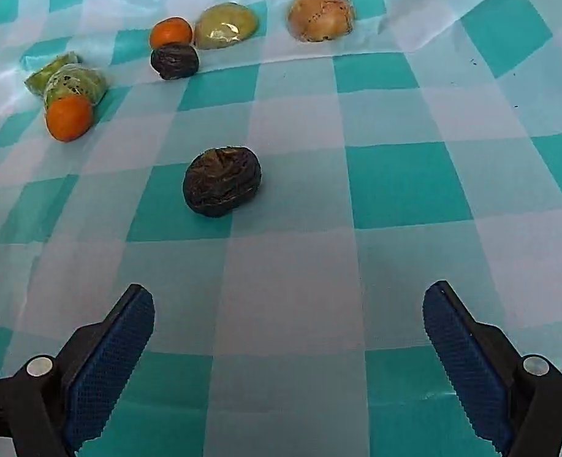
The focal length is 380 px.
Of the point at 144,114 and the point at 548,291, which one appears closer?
the point at 548,291

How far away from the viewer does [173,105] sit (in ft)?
0.85

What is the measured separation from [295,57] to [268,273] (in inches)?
7.54

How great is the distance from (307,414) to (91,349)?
0.08m

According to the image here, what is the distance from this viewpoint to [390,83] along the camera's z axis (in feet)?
0.77

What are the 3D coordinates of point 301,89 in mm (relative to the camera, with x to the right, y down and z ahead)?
(14, -94, 245)

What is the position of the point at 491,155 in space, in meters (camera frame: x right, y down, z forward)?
(0.115, -0.037, 0.180)

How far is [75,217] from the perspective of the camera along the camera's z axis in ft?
0.66

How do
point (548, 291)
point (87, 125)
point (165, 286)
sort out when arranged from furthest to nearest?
point (87, 125), point (165, 286), point (548, 291)

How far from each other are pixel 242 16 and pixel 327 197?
224 mm

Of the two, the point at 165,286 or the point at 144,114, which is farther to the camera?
the point at 144,114

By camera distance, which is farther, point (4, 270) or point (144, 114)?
point (144, 114)

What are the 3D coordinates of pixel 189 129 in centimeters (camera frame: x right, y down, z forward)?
(-6.0, -6.3, 23.5)

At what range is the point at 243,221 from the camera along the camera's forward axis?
179 mm

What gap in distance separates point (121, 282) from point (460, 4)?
0.29 meters

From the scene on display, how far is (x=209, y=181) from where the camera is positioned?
171mm

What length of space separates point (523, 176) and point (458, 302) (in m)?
0.12

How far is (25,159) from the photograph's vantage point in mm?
255

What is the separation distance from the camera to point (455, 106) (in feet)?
0.69

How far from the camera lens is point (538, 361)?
67 mm

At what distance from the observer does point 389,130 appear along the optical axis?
20.5 cm

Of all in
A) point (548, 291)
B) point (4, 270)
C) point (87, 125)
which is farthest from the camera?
point (87, 125)

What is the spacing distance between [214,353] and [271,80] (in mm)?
196
